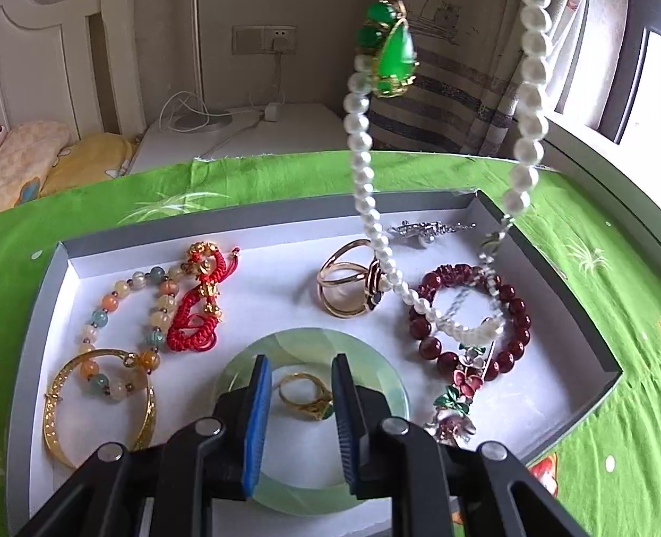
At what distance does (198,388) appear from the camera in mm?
127

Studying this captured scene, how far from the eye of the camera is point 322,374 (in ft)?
0.443

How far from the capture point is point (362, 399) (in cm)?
9.4

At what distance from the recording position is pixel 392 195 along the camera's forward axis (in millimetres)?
208

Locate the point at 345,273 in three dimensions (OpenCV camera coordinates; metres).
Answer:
(0.008, 0.003, 0.186)

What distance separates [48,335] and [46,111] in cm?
90.8

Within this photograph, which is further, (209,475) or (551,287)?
(551,287)

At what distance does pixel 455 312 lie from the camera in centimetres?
17.7

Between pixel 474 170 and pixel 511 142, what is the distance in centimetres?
27.7

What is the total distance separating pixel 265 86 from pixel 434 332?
887mm

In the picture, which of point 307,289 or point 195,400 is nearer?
point 195,400

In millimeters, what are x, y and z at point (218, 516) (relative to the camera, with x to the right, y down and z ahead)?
(-40, 92, 91)

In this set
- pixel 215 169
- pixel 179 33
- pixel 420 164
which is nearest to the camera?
pixel 215 169

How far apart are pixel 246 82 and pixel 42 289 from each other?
0.865 metres

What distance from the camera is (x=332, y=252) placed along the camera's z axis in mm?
199

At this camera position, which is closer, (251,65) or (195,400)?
(195,400)

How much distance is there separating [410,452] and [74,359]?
14.5cm

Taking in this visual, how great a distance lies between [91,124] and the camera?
26.19 inches

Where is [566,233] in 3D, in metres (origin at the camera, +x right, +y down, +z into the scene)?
(0.244, -0.039, 0.273)

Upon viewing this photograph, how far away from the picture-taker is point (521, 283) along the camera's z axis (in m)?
0.193

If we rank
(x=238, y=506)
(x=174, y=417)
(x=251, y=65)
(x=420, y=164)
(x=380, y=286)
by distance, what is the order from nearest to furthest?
(x=238, y=506)
(x=174, y=417)
(x=380, y=286)
(x=420, y=164)
(x=251, y=65)

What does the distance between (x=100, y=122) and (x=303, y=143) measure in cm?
58.8

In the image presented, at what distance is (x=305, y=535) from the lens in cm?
9.0
